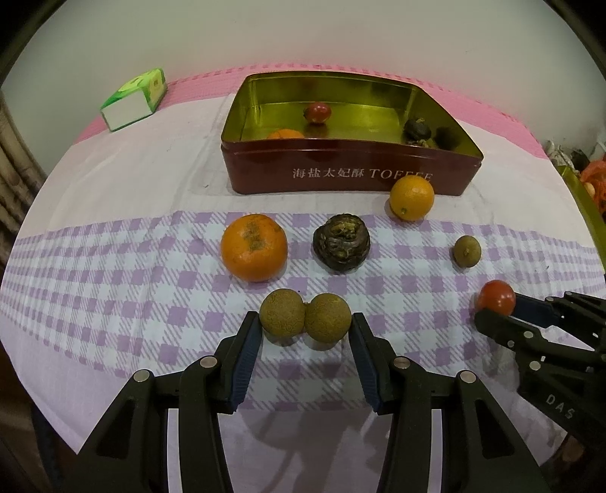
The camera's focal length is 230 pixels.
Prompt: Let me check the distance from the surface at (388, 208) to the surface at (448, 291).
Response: 8.2 cm

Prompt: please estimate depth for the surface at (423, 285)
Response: 15.0 cm

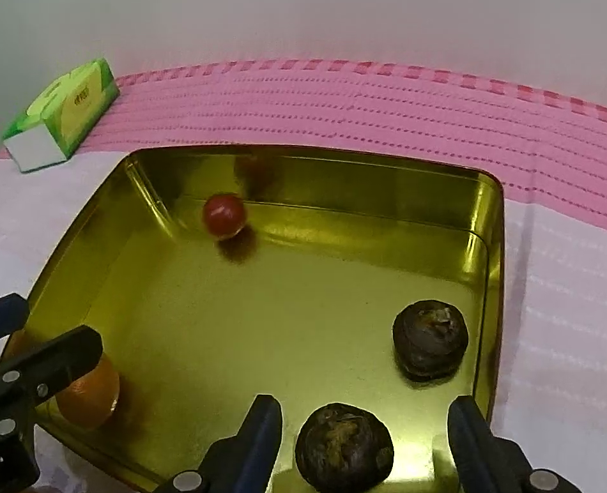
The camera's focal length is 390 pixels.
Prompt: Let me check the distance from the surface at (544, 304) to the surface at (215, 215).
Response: 18.7 cm

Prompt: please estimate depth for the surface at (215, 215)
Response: 22.6 cm

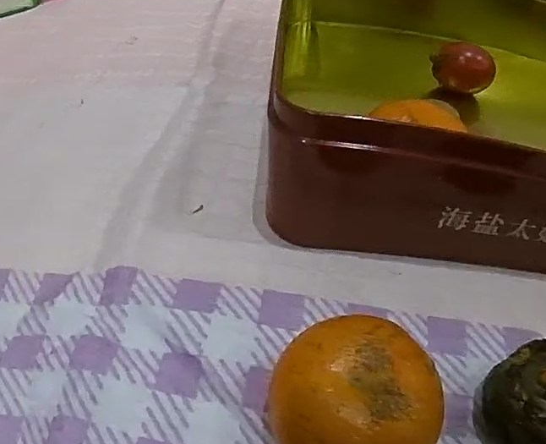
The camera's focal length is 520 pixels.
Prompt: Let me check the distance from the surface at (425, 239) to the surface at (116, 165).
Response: 11.9 cm

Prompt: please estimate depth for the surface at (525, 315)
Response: 15.6 cm

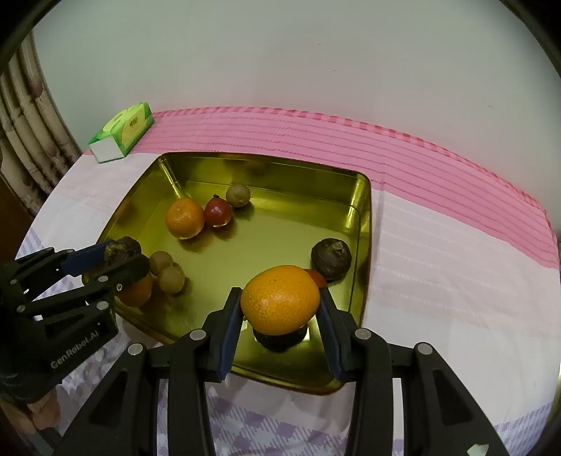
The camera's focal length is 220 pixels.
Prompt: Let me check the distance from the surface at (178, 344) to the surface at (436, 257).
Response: 23.0 cm

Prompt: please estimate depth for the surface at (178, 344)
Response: 7.0 cm

